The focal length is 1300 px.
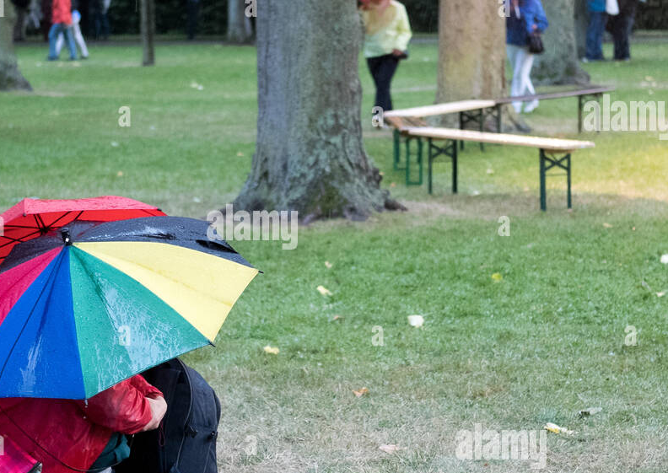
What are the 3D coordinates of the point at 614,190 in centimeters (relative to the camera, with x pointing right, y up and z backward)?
(245, 40, -1156)

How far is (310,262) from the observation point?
28.5 ft

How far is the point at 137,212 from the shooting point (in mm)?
4749

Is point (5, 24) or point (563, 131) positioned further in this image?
point (5, 24)

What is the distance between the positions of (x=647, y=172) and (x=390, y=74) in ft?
11.5

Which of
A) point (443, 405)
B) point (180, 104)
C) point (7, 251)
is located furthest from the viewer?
point (180, 104)

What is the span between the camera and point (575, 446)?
5.31 m

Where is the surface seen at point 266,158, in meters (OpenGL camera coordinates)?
(-0.53, 0.61, -10.21)

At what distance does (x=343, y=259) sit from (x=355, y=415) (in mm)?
3082

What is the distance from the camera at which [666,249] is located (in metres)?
8.97

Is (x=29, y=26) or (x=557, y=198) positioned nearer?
(x=557, y=198)

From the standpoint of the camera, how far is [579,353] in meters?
6.63

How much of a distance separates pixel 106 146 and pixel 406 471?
1023cm

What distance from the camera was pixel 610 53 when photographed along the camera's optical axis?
31904 millimetres

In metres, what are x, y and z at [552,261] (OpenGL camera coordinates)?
(1.43, -0.17, -8.64)

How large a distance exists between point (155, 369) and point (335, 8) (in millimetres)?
5882

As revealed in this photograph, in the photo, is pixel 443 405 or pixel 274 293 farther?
pixel 274 293

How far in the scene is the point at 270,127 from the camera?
10136 mm

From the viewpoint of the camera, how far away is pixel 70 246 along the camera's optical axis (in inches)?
165

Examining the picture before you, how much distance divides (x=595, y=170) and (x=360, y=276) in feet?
16.8

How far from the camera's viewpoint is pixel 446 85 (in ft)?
50.9

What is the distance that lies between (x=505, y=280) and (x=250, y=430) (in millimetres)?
3032

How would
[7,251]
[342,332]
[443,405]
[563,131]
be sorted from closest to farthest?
[7,251] → [443,405] → [342,332] → [563,131]
